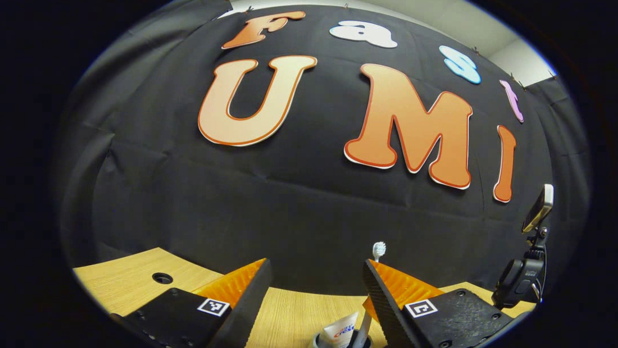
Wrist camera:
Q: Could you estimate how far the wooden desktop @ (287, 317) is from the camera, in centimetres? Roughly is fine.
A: 27 cm
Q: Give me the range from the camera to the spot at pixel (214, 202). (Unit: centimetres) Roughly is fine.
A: 40 cm
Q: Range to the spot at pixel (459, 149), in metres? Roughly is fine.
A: 0.35 m
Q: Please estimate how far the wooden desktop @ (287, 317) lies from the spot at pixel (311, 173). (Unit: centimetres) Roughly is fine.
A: 38 cm
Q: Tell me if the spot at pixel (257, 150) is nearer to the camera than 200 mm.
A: no
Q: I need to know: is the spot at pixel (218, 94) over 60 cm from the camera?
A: no
